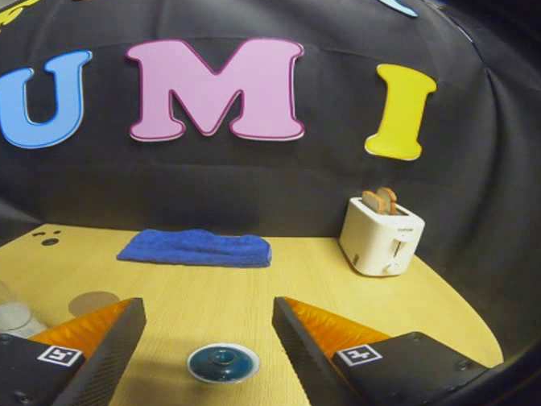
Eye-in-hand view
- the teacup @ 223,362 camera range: 0.25 m
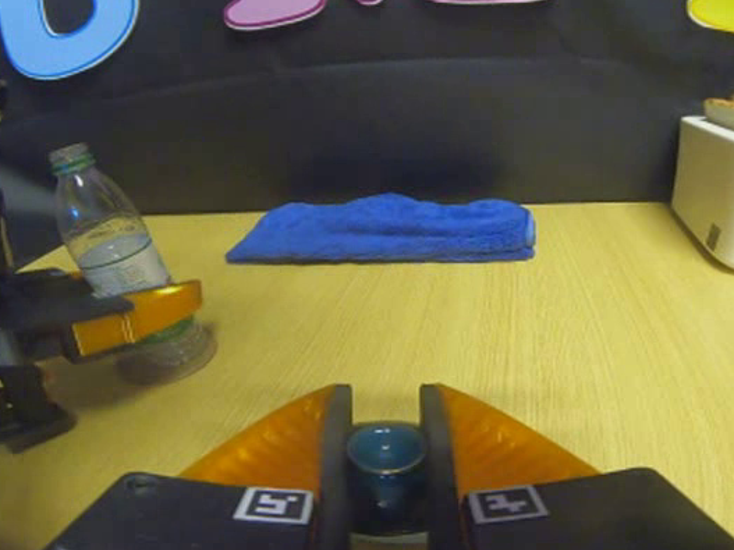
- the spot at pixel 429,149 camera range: 0.47 m
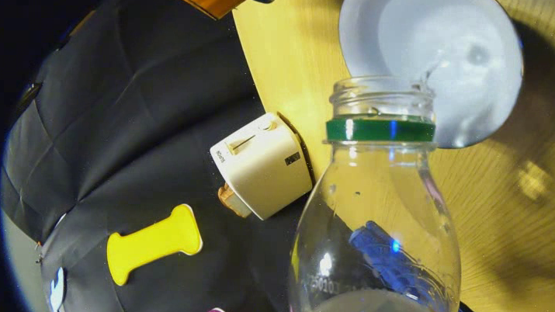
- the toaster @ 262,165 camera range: 0.48 m
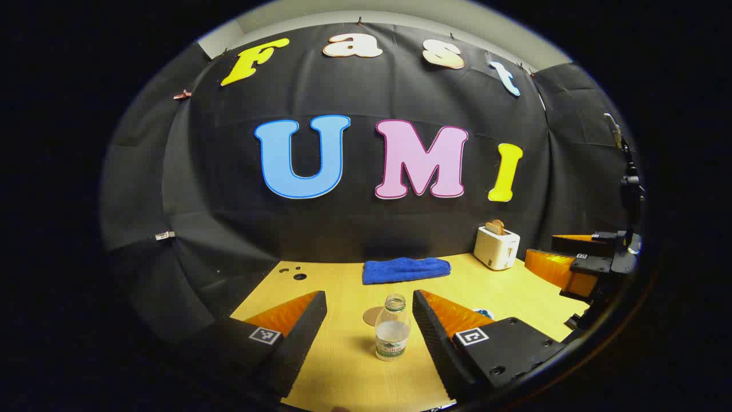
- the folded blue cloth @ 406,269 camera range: 0.69 m
